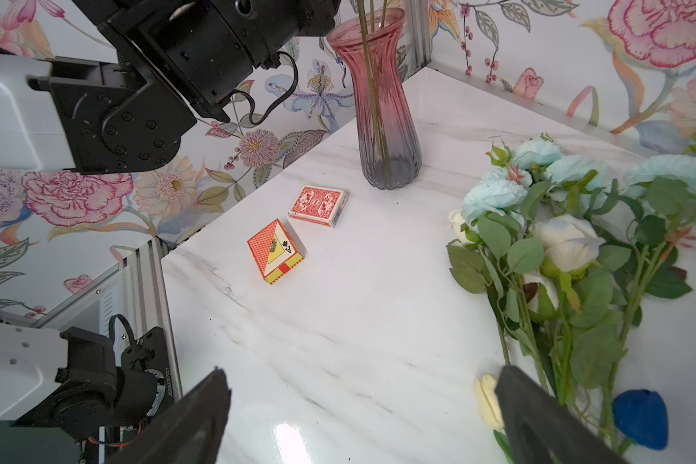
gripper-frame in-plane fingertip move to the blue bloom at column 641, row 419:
9.2 inches to the right and 5.6 inches down
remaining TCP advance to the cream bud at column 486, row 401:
4.3 inches
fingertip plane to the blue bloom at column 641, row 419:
3.1 inches
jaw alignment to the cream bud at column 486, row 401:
4.8 inches to the right and 6.6 inches down
